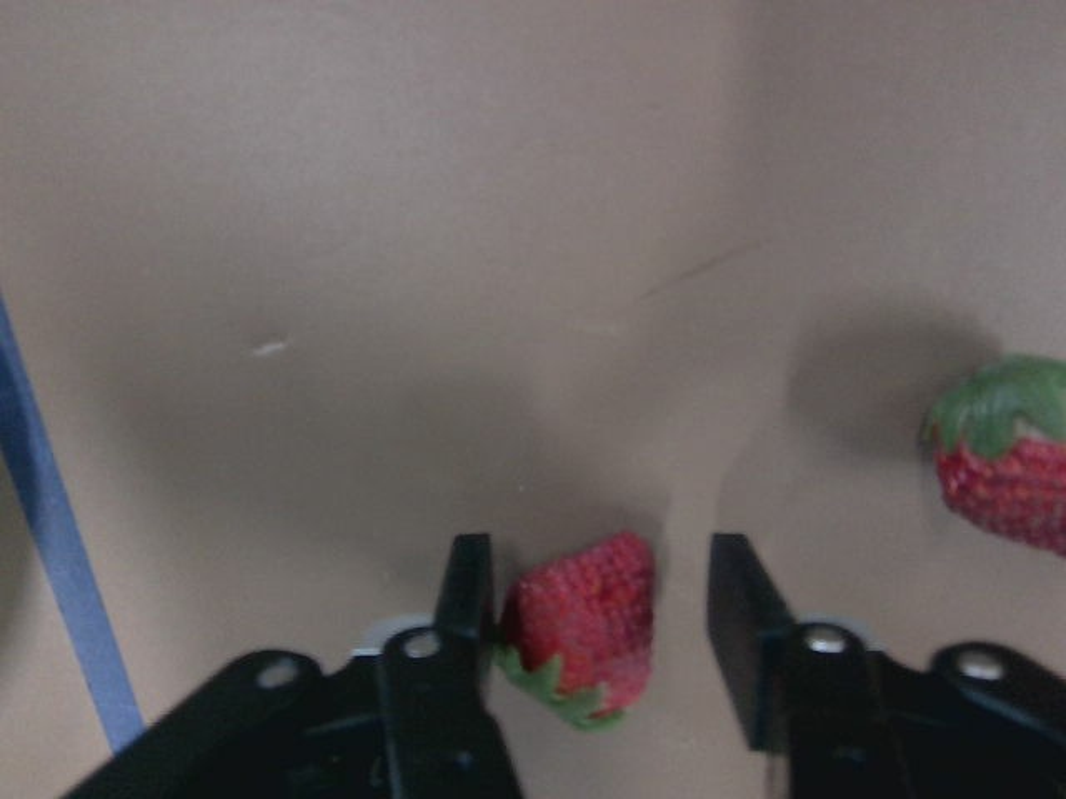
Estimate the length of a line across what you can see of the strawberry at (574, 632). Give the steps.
Actual size ≈ 3.1 cm
Edges: (572, 723), (577, 553)
Apparent size = √((577 − 572)² + (723 − 553)²) = 170 px
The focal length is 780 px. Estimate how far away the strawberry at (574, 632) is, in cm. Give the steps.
Depth = focal length × actual size / apparent size = 780 × 3.1 / 170 = 14.2 cm
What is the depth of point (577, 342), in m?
0.142
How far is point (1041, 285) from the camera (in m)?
0.140
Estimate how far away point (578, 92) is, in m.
0.124
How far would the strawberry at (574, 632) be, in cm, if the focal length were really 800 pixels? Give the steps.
Depth = focal length × actual size / apparent size = 800 × 3.1 / 170 = 14.6 cm
